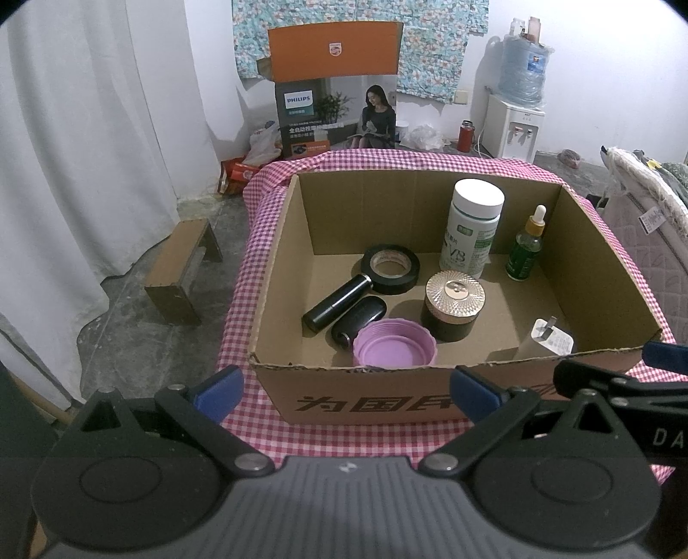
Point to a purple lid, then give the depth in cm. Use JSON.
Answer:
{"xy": [394, 346], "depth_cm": 29.5}

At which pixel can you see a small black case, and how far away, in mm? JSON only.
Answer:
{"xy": [359, 323], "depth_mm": 307}

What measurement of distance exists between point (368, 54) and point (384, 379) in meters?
1.120

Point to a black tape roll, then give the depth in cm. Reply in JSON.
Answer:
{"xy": [390, 269], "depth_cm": 36.2}

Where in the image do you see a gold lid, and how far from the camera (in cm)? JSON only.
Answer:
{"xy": [454, 303], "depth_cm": 28.5}

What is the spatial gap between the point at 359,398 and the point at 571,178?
194.5 centimetres

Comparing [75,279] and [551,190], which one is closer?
[551,190]

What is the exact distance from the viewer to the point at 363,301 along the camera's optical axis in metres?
0.326

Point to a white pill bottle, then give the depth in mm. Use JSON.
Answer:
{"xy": [473, 232], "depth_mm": 298}

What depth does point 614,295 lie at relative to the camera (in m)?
0.231

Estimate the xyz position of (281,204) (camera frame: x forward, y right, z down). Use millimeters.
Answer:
(452, -95, -130)

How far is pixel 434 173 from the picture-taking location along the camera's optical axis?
0.313m

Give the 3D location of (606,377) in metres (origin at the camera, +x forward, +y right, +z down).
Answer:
(0.081, 0.091, 0.030)

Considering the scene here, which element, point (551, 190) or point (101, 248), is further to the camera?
point (101, 248)

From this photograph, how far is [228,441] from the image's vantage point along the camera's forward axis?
0.217 ft

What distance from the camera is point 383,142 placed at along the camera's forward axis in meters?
1.172

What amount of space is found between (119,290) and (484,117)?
2.032m

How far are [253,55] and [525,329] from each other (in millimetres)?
1823

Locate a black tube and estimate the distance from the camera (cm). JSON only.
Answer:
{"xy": [338, 303], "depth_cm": 32.1}

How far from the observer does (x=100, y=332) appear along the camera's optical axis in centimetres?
90.7

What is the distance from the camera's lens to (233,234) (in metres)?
1.189

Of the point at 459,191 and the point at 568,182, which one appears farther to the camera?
the point at 568,182

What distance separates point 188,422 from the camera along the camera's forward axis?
0.230 ft
